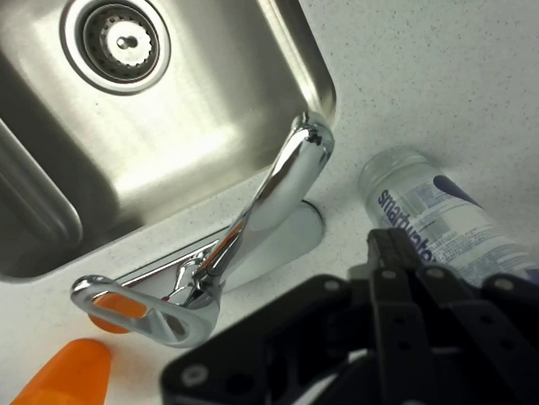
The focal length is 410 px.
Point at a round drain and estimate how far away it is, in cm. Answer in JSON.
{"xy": [117, 44], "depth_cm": 48.4}
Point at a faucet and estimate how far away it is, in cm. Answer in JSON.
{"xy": [177, 322], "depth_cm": 31.3}
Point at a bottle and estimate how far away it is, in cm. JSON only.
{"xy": [416, 201], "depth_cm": 30.7}
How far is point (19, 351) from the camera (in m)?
0.44
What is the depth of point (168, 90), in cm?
49.7
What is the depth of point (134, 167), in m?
0.53
